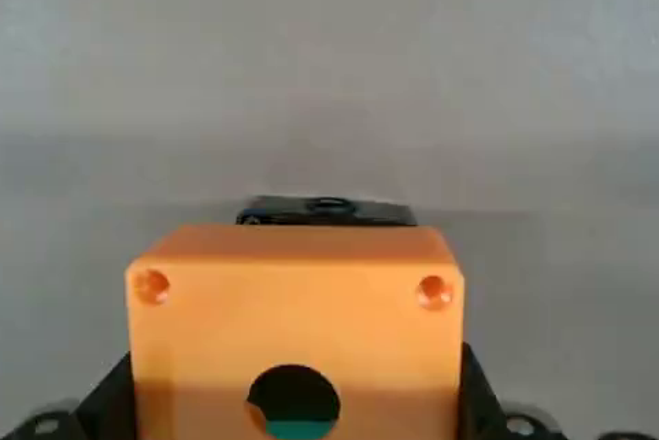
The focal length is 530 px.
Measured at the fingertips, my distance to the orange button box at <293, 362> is 3.8cm.
